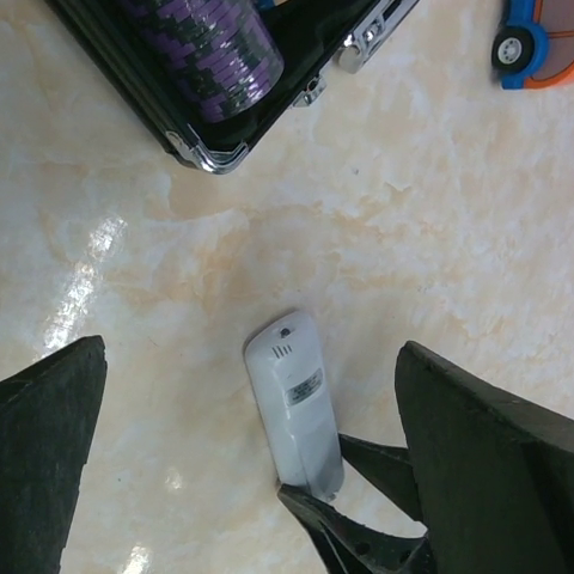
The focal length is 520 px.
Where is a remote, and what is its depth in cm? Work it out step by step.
Position in the image: (292, 407)
Endpoints: (262, 418), (332, 400)
Apparent size = sqrt((332 - 262)**2 + (418 - 400)**2) = 72 px
True size ~ 4.3 cm
Depth = focal length * true size / apparent size = 520 * 4.3 / 72 = 31.1 cm
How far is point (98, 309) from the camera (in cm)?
22.0
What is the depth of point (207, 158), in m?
0.190
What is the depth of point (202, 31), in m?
0.165
